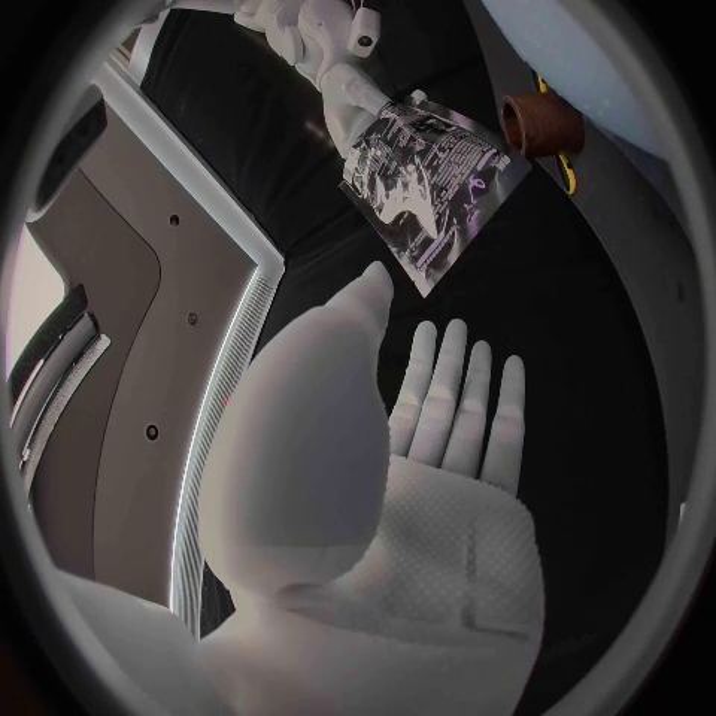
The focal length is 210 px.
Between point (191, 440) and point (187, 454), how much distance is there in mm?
77

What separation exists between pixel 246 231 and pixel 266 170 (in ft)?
1.419

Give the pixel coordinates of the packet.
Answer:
(425, 170)

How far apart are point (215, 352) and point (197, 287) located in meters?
0.368

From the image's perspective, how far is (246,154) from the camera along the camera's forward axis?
0.939 m

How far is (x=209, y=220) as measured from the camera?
3.459 ft

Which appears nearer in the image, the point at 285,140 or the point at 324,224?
the point at 285,140

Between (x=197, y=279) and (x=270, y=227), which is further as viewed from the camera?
(x=270, y=227)

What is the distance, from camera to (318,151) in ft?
2.972

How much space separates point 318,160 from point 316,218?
358 mm

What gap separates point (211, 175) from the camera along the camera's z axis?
1005mm

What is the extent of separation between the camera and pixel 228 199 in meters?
1.153

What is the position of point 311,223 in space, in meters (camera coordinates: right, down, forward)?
(-0.343, -0.796, 1.315)

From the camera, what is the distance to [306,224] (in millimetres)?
1336

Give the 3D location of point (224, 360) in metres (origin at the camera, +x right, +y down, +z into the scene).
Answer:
(-0.901, 0.003, 1.184)

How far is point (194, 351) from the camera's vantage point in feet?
3.336

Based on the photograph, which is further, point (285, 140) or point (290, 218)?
point (290, 218)

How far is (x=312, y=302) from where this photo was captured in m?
1.111
